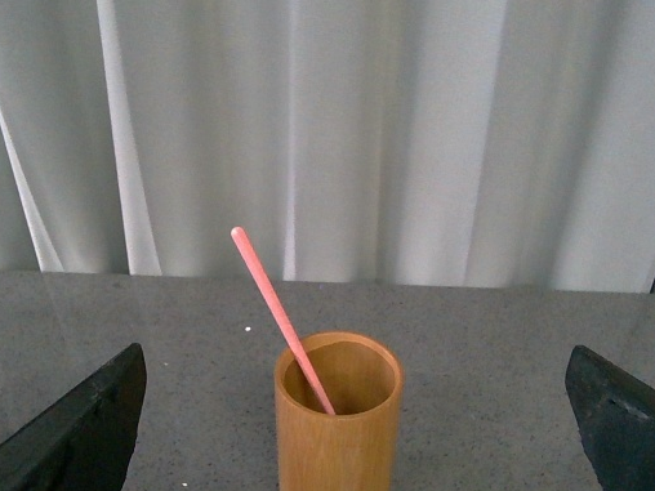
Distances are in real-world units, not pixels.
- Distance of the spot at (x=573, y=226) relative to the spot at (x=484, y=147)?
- 17.1cm
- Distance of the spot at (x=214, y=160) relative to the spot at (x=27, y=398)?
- 31.1cm
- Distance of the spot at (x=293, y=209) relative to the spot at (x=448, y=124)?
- 19.4cm
